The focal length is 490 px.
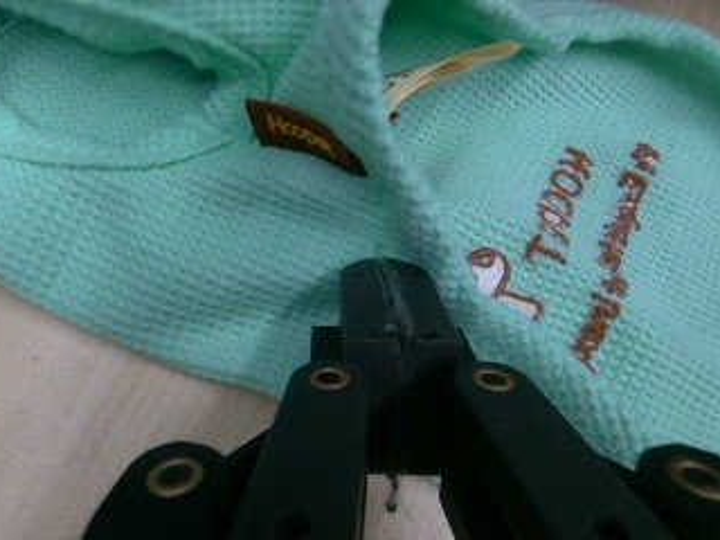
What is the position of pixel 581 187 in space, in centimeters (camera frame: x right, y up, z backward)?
(5.2, 1.9, -11.6)

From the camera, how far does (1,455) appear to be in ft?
0.308

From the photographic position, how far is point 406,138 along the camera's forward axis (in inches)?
4.33

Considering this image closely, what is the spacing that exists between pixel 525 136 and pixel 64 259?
0.104m

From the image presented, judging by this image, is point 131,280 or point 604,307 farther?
point 604,307

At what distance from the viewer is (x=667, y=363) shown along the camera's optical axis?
0.114 metres

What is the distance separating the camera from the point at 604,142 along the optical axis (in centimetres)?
12.5

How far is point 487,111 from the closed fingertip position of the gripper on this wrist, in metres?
0.053

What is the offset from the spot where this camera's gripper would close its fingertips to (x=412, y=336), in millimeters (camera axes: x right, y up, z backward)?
(4, -3, 38)

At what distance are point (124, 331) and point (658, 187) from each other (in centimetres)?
13.1

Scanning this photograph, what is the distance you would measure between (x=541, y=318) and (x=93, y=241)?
8.8 centimetres

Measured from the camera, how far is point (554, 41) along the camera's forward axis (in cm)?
12.1

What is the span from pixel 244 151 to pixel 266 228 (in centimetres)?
1.9

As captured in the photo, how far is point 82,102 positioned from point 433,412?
92 mm

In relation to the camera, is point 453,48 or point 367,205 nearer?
point 367,205

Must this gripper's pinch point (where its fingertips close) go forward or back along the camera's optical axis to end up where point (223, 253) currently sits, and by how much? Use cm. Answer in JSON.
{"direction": "back", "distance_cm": 2.3}

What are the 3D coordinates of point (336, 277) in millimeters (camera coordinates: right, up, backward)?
(-5, -2, -95)

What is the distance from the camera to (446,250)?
0.096m

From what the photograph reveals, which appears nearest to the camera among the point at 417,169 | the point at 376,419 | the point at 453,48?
the point at 376,419

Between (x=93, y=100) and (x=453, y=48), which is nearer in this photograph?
(x=93, y=100)

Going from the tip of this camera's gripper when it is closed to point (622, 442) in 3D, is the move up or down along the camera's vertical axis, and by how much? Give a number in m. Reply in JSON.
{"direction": "down", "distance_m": 0.024}

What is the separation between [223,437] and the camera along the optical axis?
3.90 inches

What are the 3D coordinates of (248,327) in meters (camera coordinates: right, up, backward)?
(-0.021, -0.011, -0.091)

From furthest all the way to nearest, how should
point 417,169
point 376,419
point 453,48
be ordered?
point 453,48, point 417,169, point 376,419

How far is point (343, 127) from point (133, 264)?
4.8 centimetres

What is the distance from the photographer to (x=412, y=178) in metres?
0.096

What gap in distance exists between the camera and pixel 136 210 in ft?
0.298
